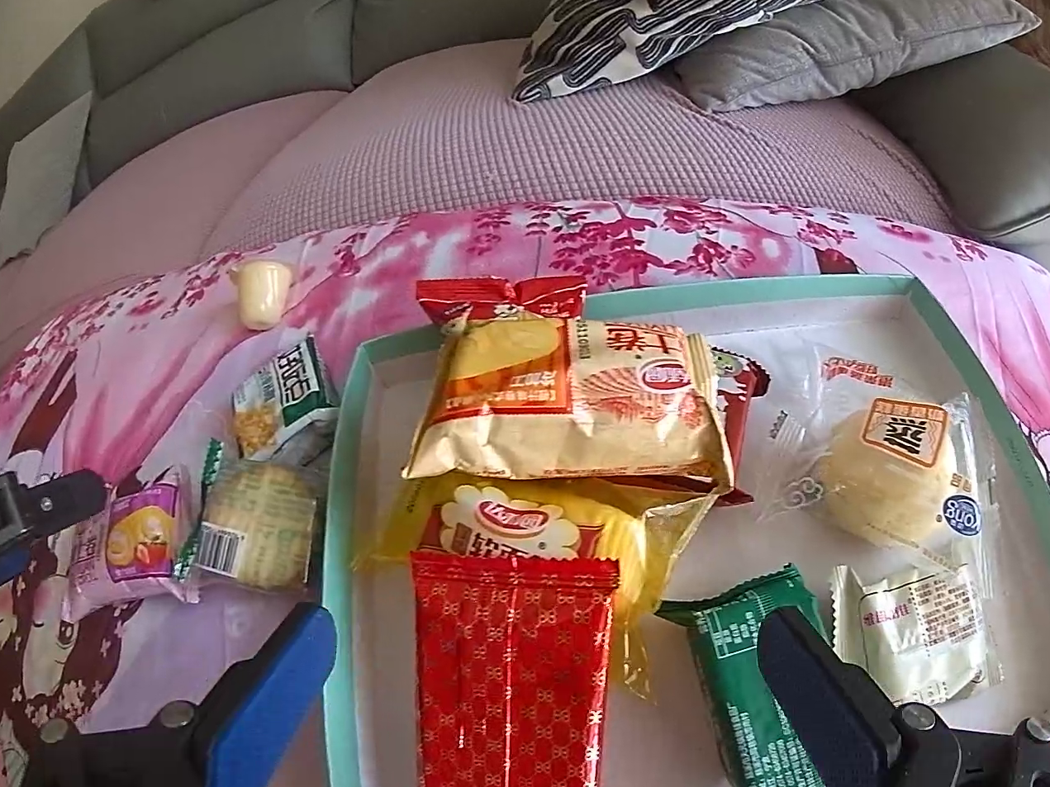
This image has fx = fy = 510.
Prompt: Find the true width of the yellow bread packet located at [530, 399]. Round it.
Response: Measured across, the yellow bread packet located at [530, 399] comes to 5 cm.

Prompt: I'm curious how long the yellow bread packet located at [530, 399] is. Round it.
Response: At its longest, the yellow bread packet located at [530, 399] measures roughly 8 cm.

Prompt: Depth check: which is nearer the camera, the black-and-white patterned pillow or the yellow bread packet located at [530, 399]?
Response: Of the black-and-white patterned pillow and the yellow bread packet located at [530, 399], the camera is closer to the yellow bread packet.

